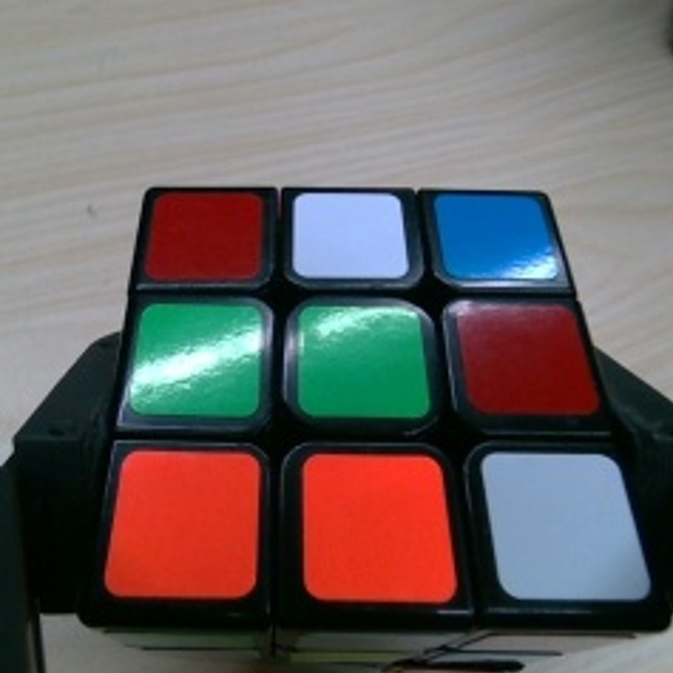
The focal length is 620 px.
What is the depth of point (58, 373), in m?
0.164
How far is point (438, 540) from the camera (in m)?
0.065
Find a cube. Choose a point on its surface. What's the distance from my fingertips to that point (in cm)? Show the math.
Where the fingertips would meet: pixel (339, 376), depth ≈ 11.2 cm
Cube: pixel (370, 413), depth ≈ 7.3 cm
Forward = object depth - fingertip depth = 7.3 - 11.2 = -3.9 cm
Right of the fingertips ≈ 0.0 cm
Down from the fingertips ≈ 0.2 cm
Straight-line distance = sqrt(forward^2 + right^2 + down^2) = sqrt((-3.9)^2 + 0.0^2 + 0.2^2) = 3.9 cm
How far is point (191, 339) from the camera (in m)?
0.079
